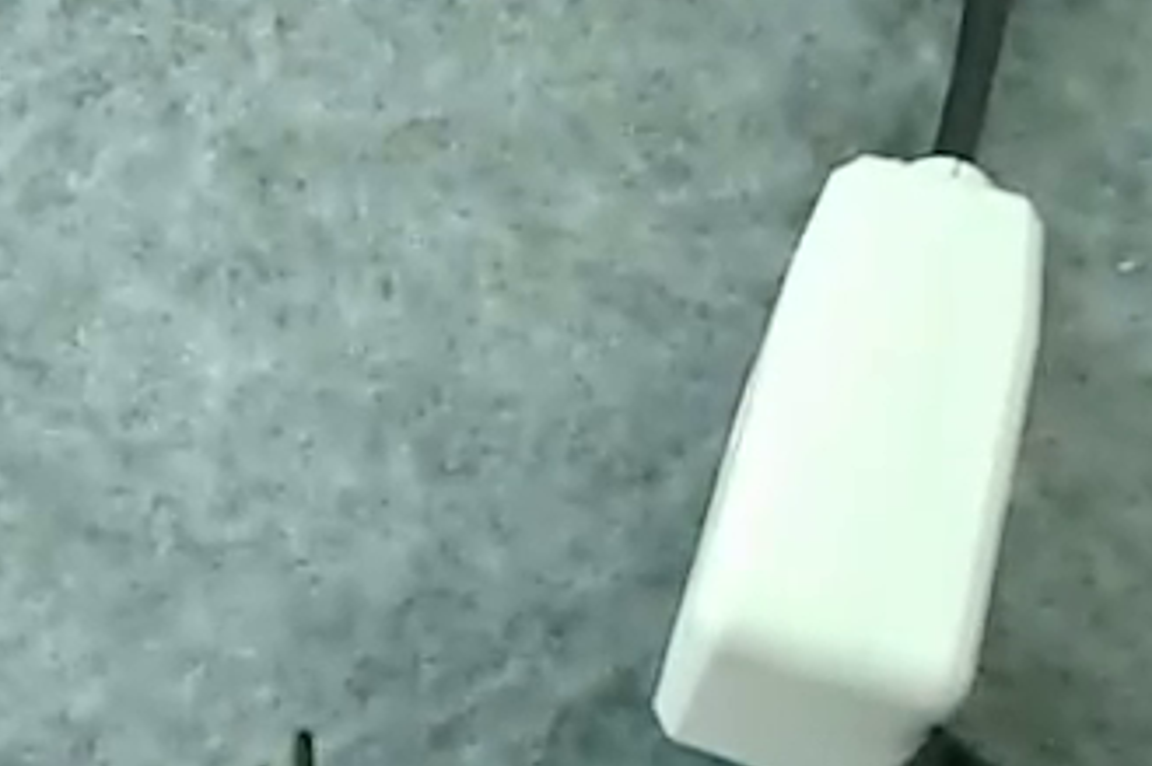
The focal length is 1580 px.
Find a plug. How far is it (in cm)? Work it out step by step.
Position in the image: (824, 645)
Opposite edges: (732, 431), (1002, 507)
Size in the image = sqrt((1002 - 732)^2 + (507 - 431)^2) = 280 px
Actual size: about 2.2 cm
Distance from the camera = focal length * actual size / size in the image = 1580 * 2.2 / 280 = 12.4 cm
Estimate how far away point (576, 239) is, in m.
0.161
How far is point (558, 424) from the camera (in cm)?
15.9
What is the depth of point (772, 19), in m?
0.164
